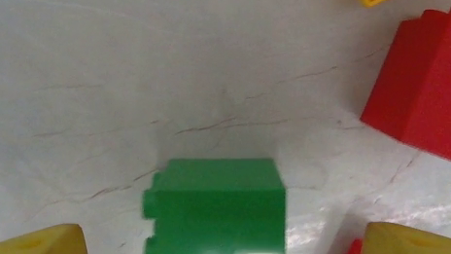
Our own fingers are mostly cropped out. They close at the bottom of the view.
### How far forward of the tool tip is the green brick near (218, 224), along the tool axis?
To be level with the green brick near (218, 224), the gripper must still advance 15mm.

